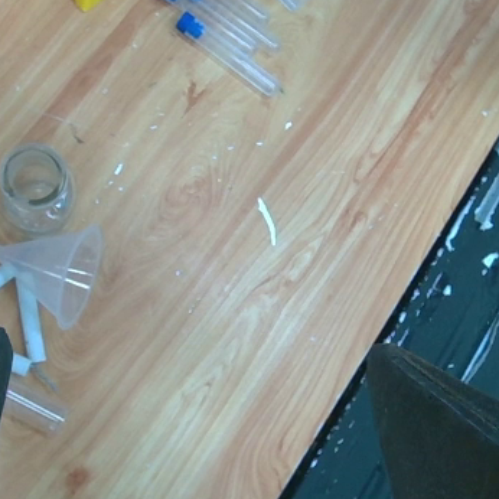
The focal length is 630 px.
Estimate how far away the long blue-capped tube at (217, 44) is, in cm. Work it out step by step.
Real span ~ 8.4 cm
Edge pixels: (181, 18), (278, 90)
Span in pixels = sqrt((278 - 181)**2 + (90 - 18)**2) = 121 px
Distance = focal length * real span / span in pixels = 630 * 8.4 / 121 = 43.7 cm
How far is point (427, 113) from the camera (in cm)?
46.8
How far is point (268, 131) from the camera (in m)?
0.437
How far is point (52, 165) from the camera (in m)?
0.321
